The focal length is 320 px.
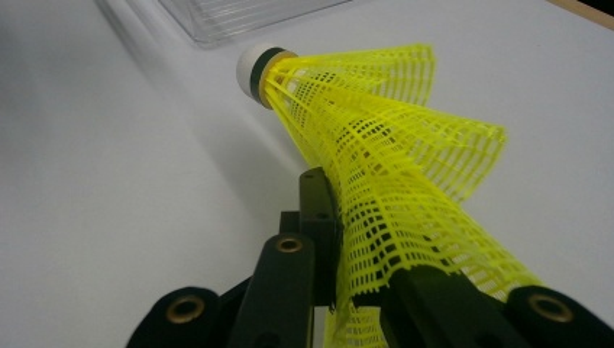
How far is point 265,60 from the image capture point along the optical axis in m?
0.133

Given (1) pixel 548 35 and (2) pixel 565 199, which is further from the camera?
(1) pixel 548 35

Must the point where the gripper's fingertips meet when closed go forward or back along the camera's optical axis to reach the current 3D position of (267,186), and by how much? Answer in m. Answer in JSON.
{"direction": "forward", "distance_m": 0.047}

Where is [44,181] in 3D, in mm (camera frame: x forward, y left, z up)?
(150, 126, -4)

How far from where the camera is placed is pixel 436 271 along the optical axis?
62 mm

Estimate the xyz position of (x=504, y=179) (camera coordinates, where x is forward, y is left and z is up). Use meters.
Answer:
(0.176, -0.111, -0.003)

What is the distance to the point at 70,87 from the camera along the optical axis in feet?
0.615

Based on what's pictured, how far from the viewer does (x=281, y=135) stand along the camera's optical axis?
0.180 meters

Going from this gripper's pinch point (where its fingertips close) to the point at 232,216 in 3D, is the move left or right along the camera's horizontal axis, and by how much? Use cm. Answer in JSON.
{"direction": "left", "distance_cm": 4.4}

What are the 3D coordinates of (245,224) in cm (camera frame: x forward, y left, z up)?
(14.6, 2.8, -2.3)

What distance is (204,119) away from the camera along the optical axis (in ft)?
0.599

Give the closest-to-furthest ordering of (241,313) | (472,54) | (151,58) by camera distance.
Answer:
(241,313) → (151,58) → (472,54)

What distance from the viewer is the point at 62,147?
0.532ft

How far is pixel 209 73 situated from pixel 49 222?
0.122 m

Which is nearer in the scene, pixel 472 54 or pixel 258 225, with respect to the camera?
pixel 258 225

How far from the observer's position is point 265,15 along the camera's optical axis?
0.252 m

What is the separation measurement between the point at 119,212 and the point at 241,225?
0.184 ft

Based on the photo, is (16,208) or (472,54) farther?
(472,54)

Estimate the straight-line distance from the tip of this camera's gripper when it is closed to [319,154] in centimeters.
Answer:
1.4

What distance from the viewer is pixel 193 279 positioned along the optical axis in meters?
0.130

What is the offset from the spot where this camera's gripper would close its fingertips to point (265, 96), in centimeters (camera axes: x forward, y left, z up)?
(2.9, 2.7, 4.1)

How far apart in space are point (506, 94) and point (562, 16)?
0.523ft

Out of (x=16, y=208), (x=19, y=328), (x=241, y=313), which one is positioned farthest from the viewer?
(x=16, y=208)

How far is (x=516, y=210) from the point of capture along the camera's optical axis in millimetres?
164

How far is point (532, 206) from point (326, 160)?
13.0 centimetres

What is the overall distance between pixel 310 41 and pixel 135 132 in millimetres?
141

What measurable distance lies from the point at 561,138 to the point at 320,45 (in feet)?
0.567
